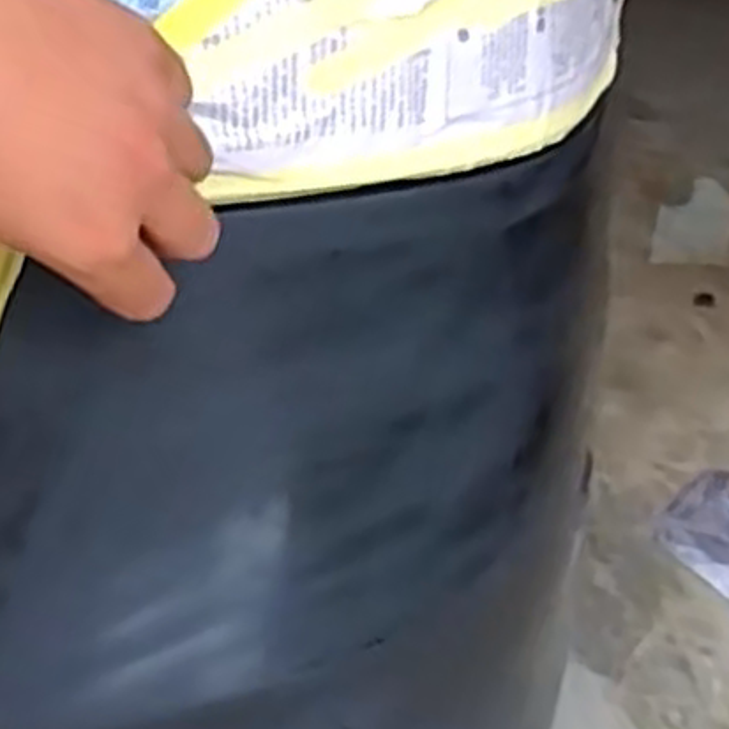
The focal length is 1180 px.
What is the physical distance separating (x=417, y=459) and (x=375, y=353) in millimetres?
52

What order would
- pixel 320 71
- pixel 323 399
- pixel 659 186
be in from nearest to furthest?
1. pixel 320 71
2. pixel 323 399
3. pixel 659 186

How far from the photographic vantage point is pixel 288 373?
48.8cm

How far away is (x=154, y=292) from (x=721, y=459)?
1434mm

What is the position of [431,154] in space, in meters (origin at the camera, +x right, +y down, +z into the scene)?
(0.027, -0.085, 0.485)

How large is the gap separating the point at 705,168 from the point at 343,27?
2251 mm

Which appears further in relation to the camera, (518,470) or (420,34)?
(518,470)

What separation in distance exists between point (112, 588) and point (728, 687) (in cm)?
102.0

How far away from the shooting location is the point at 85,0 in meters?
0.36

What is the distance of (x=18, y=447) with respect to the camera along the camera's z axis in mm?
462

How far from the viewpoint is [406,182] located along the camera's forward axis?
1.591 feet

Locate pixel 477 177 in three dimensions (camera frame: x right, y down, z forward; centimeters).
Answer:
(4.7, -7.8, 50.1)

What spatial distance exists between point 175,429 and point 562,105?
223 mm

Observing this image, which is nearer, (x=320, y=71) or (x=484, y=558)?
(x=320, y=71)

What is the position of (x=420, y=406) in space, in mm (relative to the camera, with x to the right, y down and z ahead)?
(24, 18, 511)

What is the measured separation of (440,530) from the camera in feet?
1.72

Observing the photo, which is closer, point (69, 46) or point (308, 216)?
point (69, 46)

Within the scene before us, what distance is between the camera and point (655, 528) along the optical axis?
1564 millimetres

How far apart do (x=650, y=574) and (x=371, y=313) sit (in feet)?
3.54

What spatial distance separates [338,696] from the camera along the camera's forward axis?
0.51m

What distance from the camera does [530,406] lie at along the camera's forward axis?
54.6cm

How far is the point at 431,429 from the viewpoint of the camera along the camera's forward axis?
0.52 metres

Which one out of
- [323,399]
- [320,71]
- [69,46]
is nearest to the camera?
[69,46]
